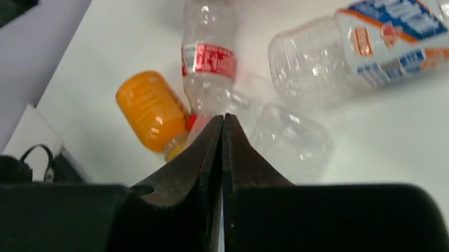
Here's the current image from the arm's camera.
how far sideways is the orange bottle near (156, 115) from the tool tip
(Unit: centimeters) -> Roughly 8.0 centimeters to the left.
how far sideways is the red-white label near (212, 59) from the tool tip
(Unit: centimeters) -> Roughly 2.0 centimeters to the left.
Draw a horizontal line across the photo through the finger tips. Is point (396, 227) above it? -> No.
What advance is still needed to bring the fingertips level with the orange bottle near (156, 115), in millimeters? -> 133 millimeters.
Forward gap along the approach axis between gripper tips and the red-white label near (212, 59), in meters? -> The red-white label near (212, 59): 0.175 meters.
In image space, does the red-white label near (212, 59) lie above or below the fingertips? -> The red-white label near (212, 59) appears above the fingertips in the picture.
